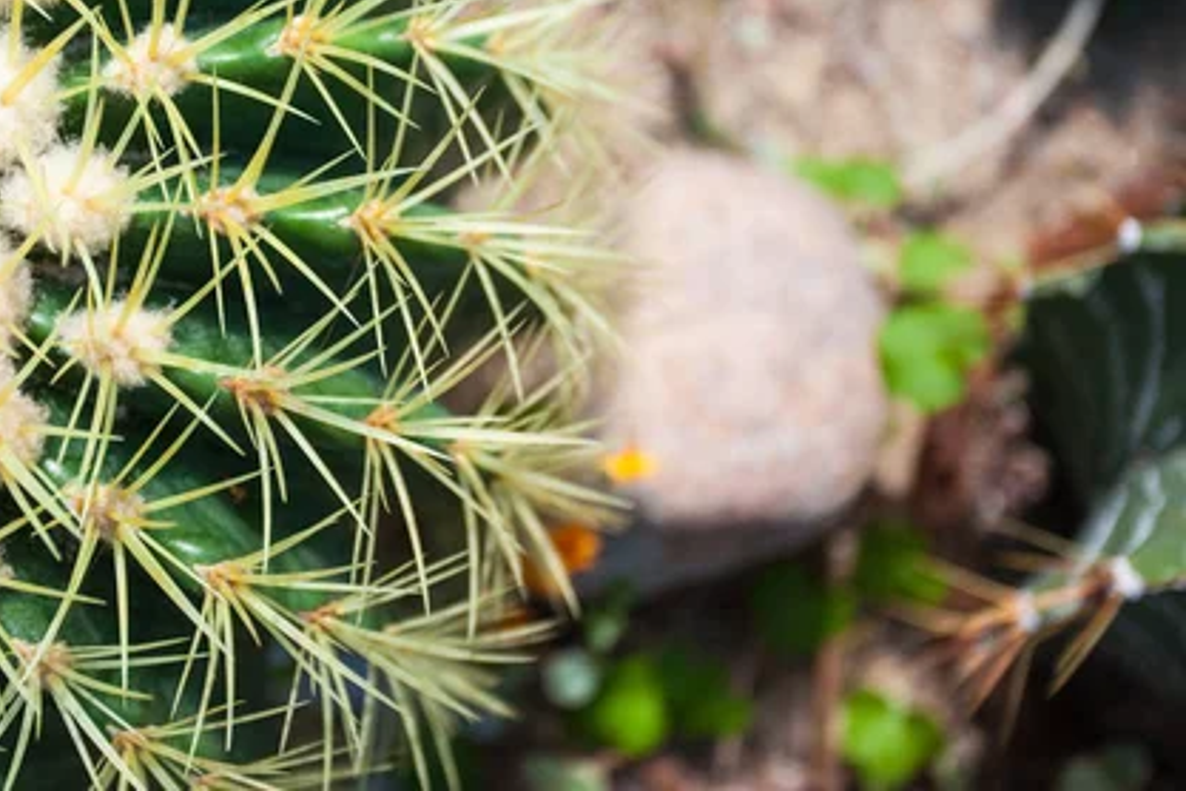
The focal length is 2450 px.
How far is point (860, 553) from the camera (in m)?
0.71
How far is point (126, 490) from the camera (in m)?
0.45
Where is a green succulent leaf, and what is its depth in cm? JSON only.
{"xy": [931, 351], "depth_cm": 69.6}
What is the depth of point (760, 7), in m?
0.77
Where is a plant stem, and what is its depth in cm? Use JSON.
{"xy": [1022, 95], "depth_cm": 76.9}
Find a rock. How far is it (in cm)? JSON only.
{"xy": [738, 368], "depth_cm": 65.7}
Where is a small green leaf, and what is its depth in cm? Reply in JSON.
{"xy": [797, 610], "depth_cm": 70.1}
